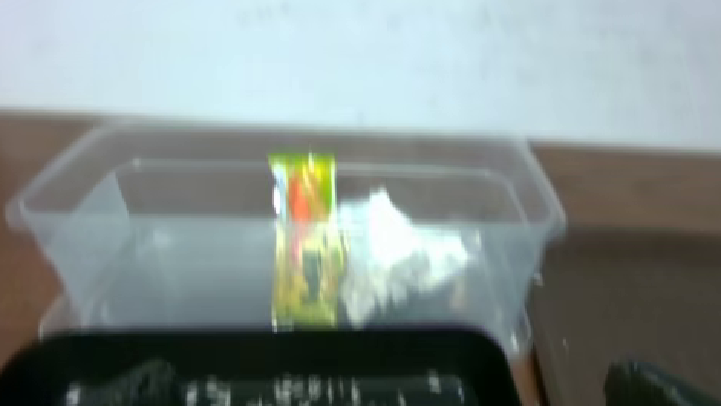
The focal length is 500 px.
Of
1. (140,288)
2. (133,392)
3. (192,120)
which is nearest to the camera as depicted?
(133,392)

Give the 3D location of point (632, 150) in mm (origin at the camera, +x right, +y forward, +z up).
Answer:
(339, 598, 65)

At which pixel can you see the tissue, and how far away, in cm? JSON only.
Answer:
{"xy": [395, 264], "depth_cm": 28.8}

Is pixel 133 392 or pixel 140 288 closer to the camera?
pixel 133 392

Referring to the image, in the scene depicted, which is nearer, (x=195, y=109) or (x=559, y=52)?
(x=559, y=52)

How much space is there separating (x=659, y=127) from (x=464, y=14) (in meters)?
0.282

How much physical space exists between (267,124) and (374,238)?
1.333ft

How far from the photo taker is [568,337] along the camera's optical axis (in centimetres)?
33.8

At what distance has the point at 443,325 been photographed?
0.967 feet

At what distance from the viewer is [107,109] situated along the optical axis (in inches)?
25.92

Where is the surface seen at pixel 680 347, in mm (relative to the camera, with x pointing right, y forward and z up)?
(224, 331, -101)

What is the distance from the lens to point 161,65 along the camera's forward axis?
2.032 feet

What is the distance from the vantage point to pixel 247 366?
11.83 inches

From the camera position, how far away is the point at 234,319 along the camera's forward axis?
1.058 ft

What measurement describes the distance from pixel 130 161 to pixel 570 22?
1.538 ft

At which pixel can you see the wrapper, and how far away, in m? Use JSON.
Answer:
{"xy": [305, 239], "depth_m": 0.278}

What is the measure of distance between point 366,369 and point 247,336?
0.075 metres

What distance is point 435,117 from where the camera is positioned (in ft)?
2.020

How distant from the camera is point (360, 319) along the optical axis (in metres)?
0.316
